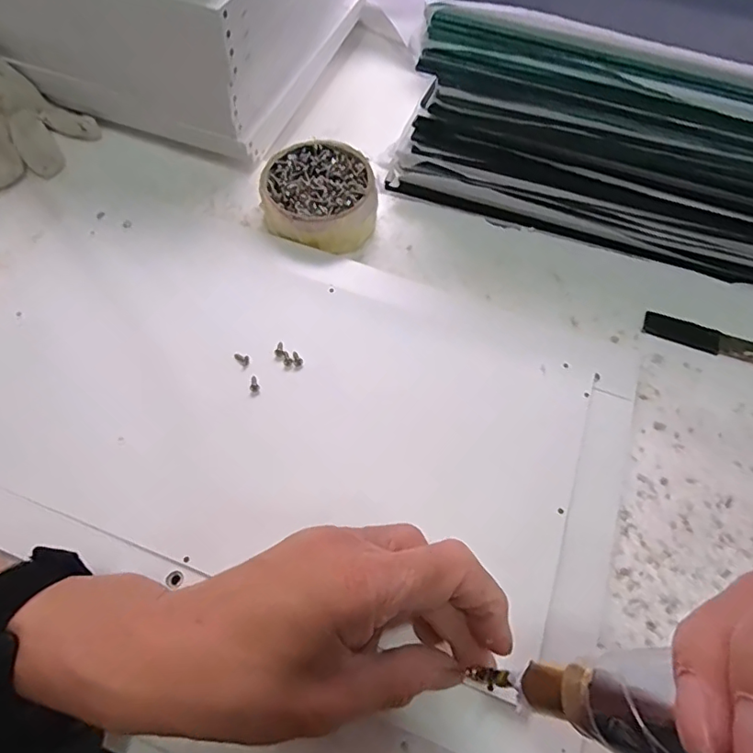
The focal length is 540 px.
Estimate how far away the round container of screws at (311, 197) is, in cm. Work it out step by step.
Opposite edges: (260, 196), (378, 196)
Actual size ≈ 9.0 cm
Apparent size = 378 − 260 = 118 px
Distance = focal length × actual size ÷ apparent size = 540 × 9.0 ÷ 118 = 41.2 cm
